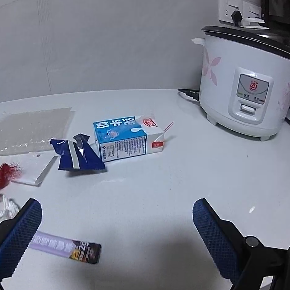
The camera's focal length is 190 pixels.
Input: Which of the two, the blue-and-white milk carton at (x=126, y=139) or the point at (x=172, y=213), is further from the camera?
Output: blue-and-white milk carton at (x=126, y=139)
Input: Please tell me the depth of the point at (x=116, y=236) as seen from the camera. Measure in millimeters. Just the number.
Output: 198
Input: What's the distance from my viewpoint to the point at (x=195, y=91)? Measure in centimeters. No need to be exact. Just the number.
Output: 54
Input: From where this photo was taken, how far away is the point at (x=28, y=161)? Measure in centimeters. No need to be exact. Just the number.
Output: 28
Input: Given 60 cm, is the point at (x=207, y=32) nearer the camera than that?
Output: yep
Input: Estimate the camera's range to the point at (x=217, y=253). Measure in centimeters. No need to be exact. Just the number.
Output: 8
